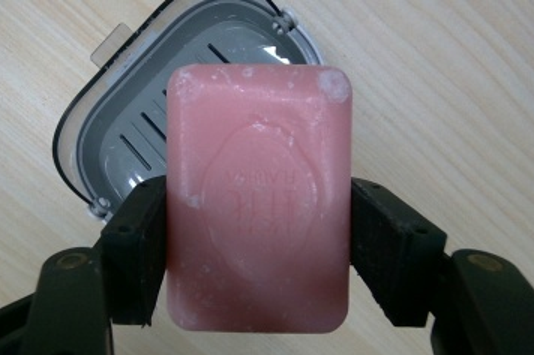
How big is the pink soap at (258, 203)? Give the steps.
Physical span ≈ 7.2 cm
Edges: (258, 65), (258, 331)
Apparent span = 331 − 65 = 266 px
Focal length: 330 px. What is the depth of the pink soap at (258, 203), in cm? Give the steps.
Distance = focal length × physical span ÷ apparent span = 330 × 7.2 ÷ 266 = 8.9 cm
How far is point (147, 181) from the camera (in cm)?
9.6
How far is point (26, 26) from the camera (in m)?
0.194
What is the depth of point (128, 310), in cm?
7.4
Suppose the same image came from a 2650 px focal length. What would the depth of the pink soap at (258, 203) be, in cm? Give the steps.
Distance = focal length × physical span ÷ apparent span = 2650 × 7.2 ÷ 266 = 71.7 cm
